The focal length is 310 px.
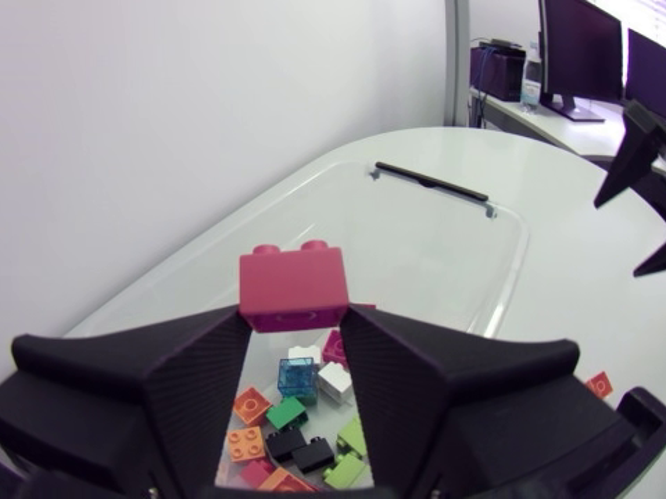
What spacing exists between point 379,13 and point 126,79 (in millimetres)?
734

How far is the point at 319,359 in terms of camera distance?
0.967 feet

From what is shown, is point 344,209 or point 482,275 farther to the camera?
point 344,209

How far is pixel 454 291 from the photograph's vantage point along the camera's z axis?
281 millimetres

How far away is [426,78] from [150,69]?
1.09 m

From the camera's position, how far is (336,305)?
9.6cm

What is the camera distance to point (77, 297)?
356mm

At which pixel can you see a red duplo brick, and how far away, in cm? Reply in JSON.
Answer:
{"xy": [293, 283], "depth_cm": 9.8}

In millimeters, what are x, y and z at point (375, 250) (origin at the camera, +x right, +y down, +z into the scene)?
(44, 1, 322)

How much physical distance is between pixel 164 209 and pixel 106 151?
0.14 metres

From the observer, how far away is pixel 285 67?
53.8cm

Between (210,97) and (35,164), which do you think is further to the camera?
(210,97)

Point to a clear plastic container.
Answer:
(505, 248)

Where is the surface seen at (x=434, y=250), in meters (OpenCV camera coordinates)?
(0.093, 0.002, 0.276)

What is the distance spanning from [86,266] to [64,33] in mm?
335

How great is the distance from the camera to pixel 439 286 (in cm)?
29.2

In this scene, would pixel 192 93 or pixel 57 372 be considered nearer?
pixel 57 372

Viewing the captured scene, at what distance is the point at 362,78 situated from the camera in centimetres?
75.5

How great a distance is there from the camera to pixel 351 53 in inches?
26.77
